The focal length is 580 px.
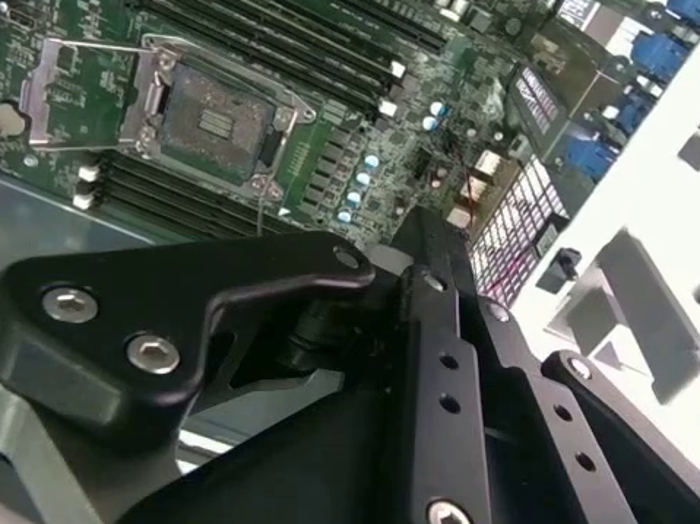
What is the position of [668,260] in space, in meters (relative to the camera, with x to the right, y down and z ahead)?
(0.218, -0.001, 0.381)

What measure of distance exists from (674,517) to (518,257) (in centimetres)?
17.0

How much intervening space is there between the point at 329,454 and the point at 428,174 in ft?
0.95

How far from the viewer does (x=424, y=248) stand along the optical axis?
0.471 ft

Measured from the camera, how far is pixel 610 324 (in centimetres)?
37.3

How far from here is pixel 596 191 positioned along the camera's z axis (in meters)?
0.19

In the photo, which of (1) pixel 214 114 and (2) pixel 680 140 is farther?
(1) pixel 214 114

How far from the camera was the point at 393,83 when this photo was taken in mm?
312

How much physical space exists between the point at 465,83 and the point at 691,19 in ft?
0.49

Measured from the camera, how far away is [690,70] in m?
0.17

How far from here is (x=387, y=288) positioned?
12.4cm

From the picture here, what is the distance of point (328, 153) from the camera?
347mm

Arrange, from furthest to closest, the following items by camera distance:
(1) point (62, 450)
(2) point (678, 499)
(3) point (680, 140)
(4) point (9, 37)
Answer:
(4) point (9, 37), (3) point (680, 140), (2) point (678, 499), (1) point (62, 450)

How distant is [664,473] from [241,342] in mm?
75

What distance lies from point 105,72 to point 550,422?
13.10 inches

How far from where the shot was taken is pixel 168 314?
0.267 feet

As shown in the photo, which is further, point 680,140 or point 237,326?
point 680,140

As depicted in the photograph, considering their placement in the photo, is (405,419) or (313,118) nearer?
(405,419)

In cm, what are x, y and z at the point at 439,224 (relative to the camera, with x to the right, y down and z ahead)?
(2.5, -1.1, 16.2)

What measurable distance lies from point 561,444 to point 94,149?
350mm

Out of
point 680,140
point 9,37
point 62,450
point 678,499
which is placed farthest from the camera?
point 9,37

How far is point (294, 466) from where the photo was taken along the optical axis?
73 millimetres

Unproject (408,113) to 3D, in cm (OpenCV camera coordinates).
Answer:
(3.4, -8.6, 33.5)
